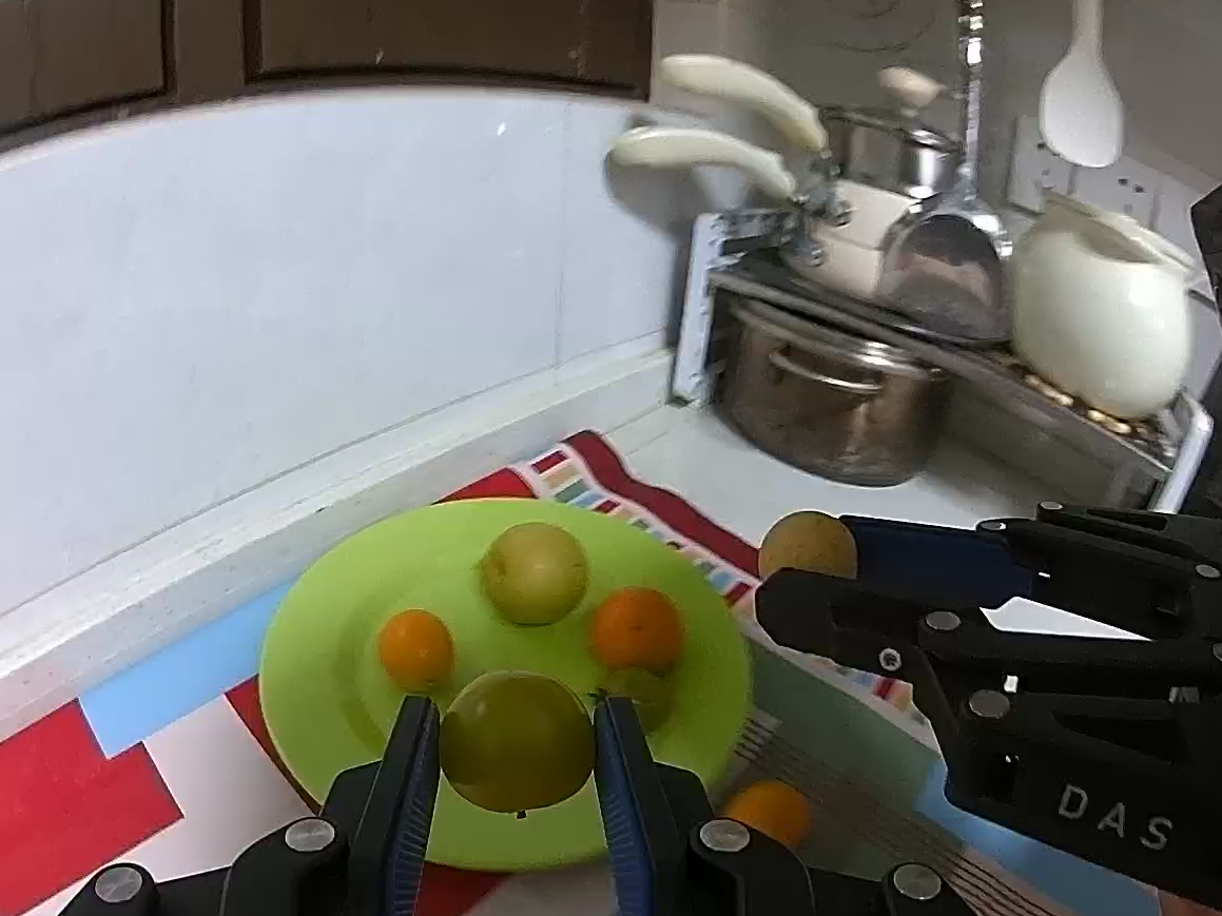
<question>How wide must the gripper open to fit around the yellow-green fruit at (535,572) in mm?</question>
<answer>51 mm.</answer>
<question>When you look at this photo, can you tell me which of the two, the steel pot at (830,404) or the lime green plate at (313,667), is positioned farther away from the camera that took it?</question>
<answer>The steel pot.</answer>
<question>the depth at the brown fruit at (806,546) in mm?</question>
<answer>147 mm.</answer>
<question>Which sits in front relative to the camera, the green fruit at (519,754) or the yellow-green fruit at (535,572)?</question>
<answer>The green fruit.</answer>
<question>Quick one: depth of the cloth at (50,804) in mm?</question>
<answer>214 mm.</answer>
